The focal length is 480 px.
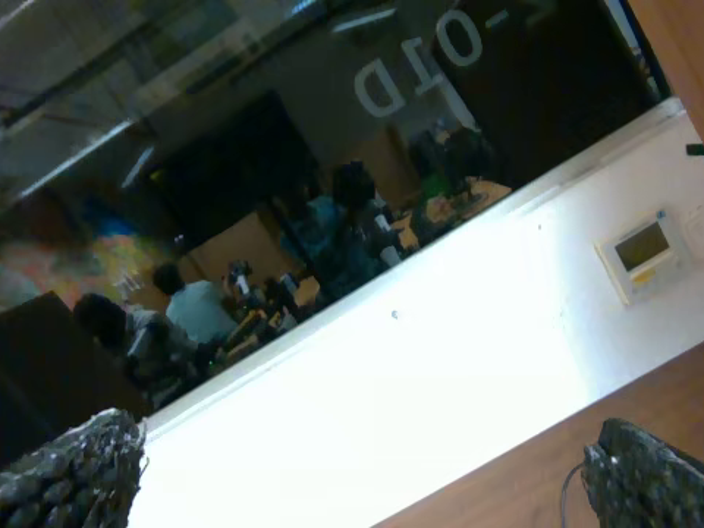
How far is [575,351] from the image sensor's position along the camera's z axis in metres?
0.809

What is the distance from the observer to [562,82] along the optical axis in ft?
2.550

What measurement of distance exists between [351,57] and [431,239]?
0.335m

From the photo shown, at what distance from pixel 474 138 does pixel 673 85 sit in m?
0.323

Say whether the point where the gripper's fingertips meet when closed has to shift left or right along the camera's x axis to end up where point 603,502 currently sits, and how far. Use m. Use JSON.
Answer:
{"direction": "right", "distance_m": 0.046}

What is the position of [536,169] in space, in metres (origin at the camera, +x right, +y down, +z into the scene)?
(0.317, -0.163, 0.804)

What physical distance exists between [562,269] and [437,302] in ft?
0.704

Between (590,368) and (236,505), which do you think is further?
(236,505)

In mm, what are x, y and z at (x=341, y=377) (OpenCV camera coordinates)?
(-17, 195, 822)

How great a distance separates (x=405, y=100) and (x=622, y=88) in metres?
0.367

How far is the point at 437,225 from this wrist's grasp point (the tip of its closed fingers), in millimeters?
763

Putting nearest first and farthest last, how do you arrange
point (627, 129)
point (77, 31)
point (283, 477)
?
point (627, 129) → point (283, 477) → point (77, 31)

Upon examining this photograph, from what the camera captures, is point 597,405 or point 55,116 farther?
point 55,116

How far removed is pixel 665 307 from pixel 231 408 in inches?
30.25

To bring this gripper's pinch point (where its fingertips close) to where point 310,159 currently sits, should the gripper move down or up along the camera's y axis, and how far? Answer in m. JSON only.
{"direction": "up", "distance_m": 0.218}

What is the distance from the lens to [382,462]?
0.855 metres

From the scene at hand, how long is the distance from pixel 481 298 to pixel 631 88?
43.6 cm

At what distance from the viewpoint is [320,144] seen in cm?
82.0

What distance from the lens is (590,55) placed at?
2.527 feet

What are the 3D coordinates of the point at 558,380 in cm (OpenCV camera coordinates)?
(36.3, 20.5, 82.0)

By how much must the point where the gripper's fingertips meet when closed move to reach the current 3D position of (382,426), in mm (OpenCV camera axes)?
(51, 252, 745)

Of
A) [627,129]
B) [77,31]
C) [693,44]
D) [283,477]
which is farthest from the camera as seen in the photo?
[77,31]

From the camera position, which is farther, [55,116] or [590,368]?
[55,116]

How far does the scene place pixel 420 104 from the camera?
793 mm

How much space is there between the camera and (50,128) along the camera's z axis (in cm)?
199.8

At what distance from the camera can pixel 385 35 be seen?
77.3 cm

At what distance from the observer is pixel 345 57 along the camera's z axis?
2.580 feet
